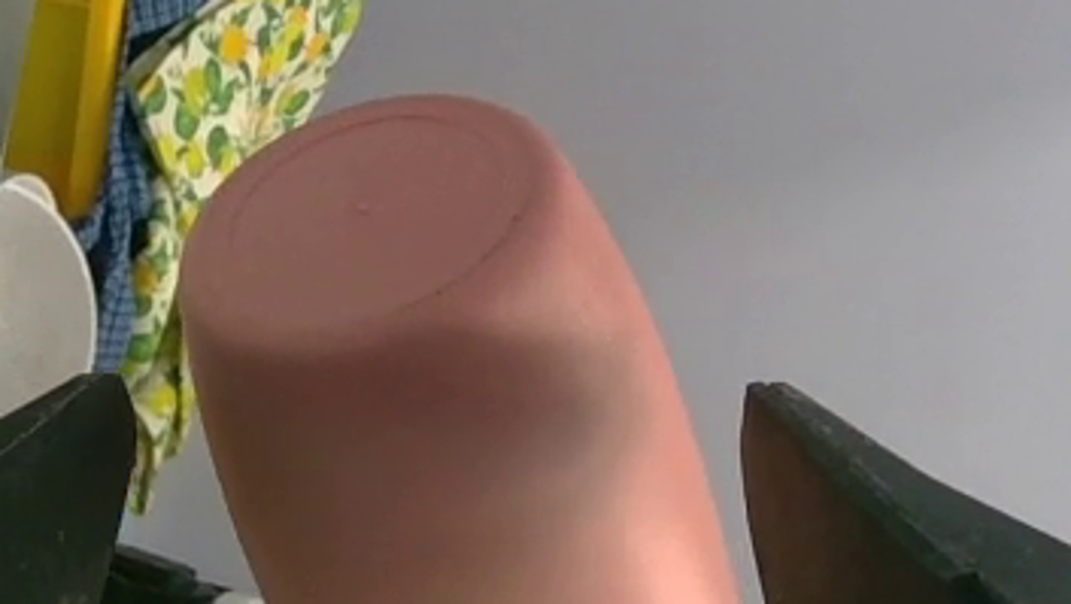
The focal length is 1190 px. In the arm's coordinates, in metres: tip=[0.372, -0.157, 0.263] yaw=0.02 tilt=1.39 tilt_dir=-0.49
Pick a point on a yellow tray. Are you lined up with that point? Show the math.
Yellow tray: pixel (71, 71)
Where the gripper would land, going straight down: (433, 384)
Error right in the picture ≈ 0.121 m, after correcting for the viewing angle (in raw pixels, the point is left of the landing spot)
Error up in the picture ≈ -0.362 m, after correcting for the viewing angle (in raw pixels, the point is above the landing spot)
Picture right, in the arm's axes = (cos(yaw), sin(yaw)) = (cos(0.02), sin(0.02)) = (1.000, 0.020)
Picture up, in the arm's axes = (-sin(yaw), cos(yaw)) = (-0.020, 1.000)
Move = error right × picture right + error up × picture up = 0.121 × (1.000, 0.020) + (-0.362) × (-0.020, 1.000) = (0.128, -0.360) m
Goal = tip + move = (0.372, -0.157) + (0.128, -0.360) = (0.500, -0.517) m
Length of the move = √(0.128² + (-0.360)²) = 0.382 m
Lined up (within 0.02 m)? 0.382 ≥ 0.02, so no
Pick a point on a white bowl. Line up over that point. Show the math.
White bowl: pixel (4, 347)
Where the gripper would land, going straight down: (433, 384)
Error right in the picture ≈ -0.004 m
Error up in the picture ≈ -0.368 m, after correcting for the viewing angle (in raw pixels, the point is above the landing spot)
Picture right, in the arm's axes = (cos(yaw), sin(yaw)) = (cos(0.02), sin(0.02)) = (1.000, 0.020)
Picture up, in the arm's axes = (-sin(yaw), cos(yaw)) = (-0.020, 1.000)
Move = error right × picture right + error up × picture up = -0.004 × (1.000, 0.020) + (-0.368) × (-0.020, 1.000) = (0.003, -0.368) m
Goal = tip + move = (0.372, -0.157) + (0.003, -0.368) = (0.375, -0.525) m
Length of the move = √(0.003² + (-0.368)²) = 0.368 m
Lined up before the move (within 0.02 m)? 0.368 ≥ 0.02, so no
